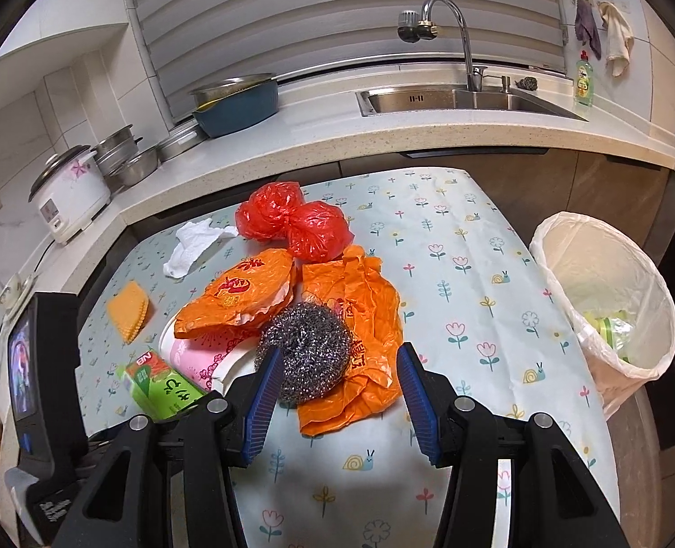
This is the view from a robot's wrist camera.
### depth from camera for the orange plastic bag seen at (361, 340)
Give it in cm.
~18.2 cm

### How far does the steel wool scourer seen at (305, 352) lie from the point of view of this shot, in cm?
~16.7 cm

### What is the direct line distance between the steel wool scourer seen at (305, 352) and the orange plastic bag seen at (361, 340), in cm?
~3.9 cm

